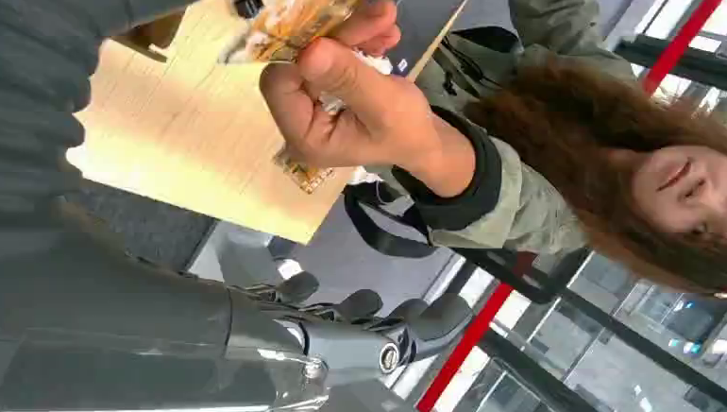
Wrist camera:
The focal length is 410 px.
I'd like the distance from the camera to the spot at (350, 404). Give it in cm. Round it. 111 centimeters
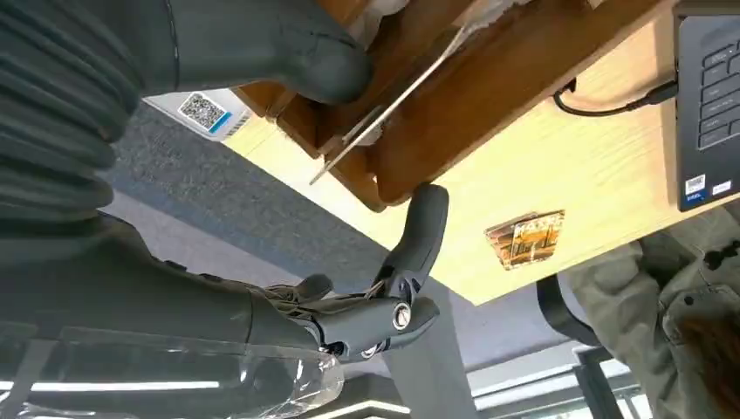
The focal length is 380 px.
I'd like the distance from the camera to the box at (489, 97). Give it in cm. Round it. 13 centimeters
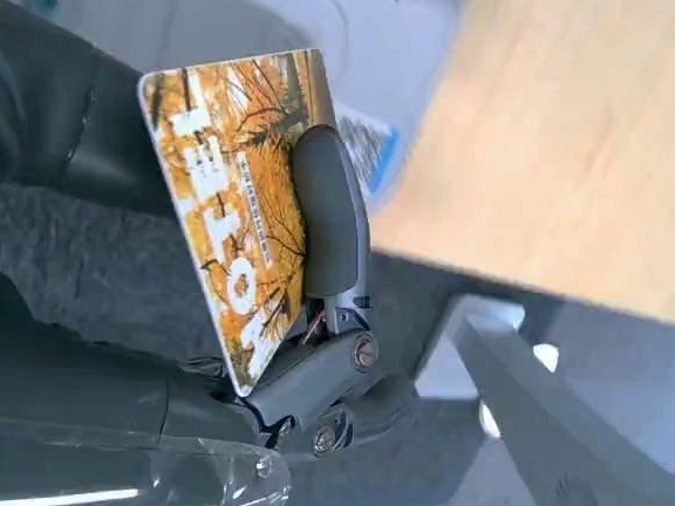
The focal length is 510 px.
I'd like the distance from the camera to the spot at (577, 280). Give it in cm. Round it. 30 centimeters
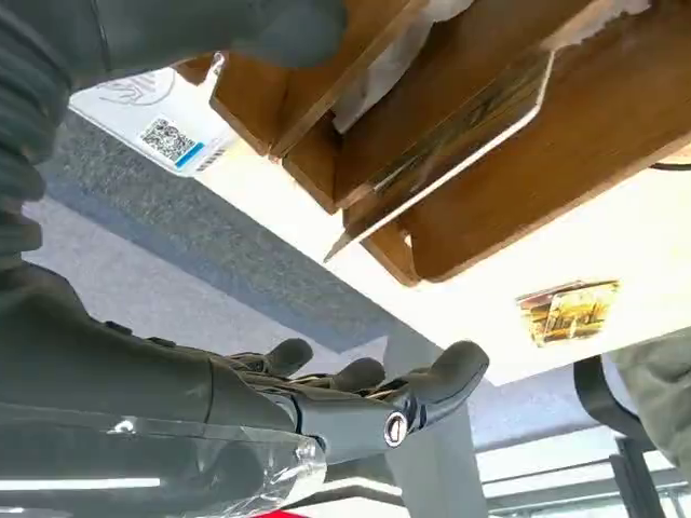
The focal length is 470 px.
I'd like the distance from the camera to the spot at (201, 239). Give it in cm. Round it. 153 centimeters
